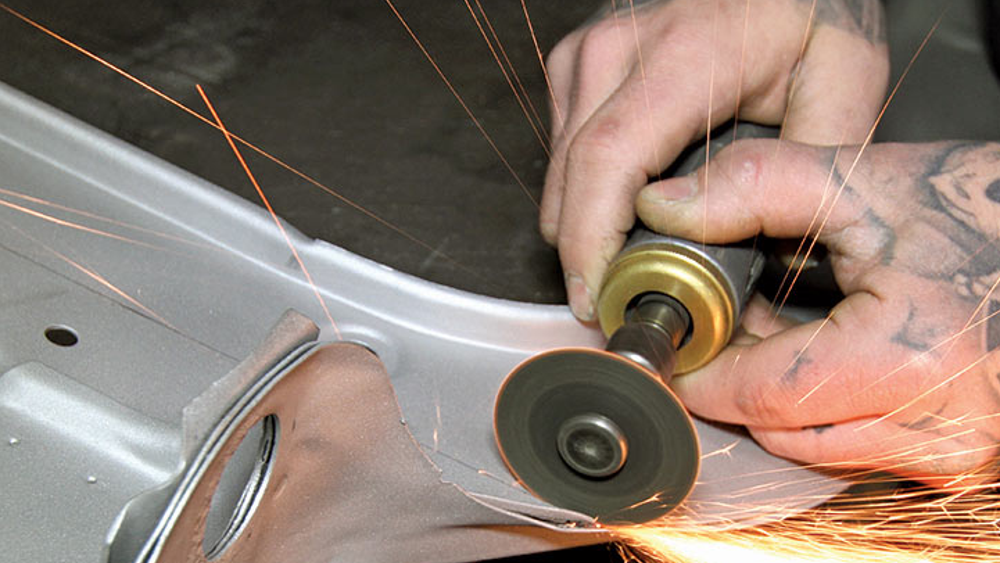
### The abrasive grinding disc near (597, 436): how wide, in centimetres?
7.5

